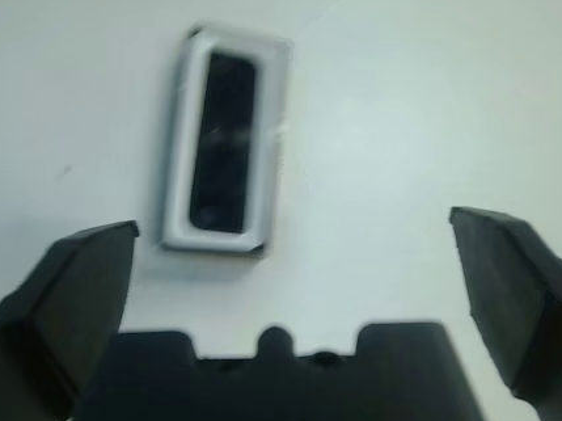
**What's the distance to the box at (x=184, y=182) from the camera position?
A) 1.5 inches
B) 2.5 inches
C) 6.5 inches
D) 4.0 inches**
C

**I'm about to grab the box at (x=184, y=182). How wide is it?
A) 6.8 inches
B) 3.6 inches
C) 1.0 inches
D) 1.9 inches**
D

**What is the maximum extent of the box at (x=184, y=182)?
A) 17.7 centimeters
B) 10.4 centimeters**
B

